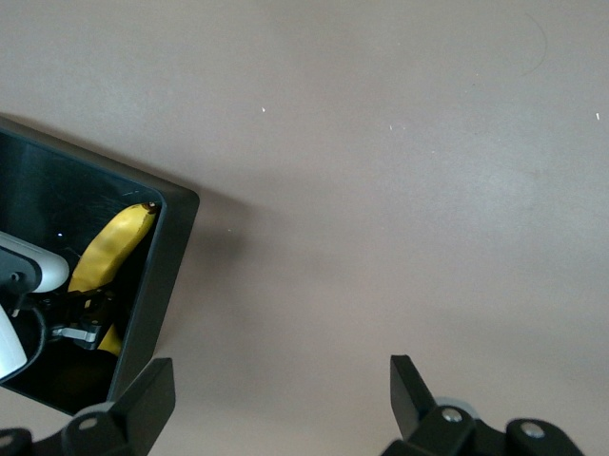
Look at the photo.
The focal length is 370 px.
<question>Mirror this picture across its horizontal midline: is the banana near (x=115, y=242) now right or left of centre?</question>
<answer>Left.</answer>
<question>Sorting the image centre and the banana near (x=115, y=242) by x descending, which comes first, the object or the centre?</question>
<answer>The centre.</answer>
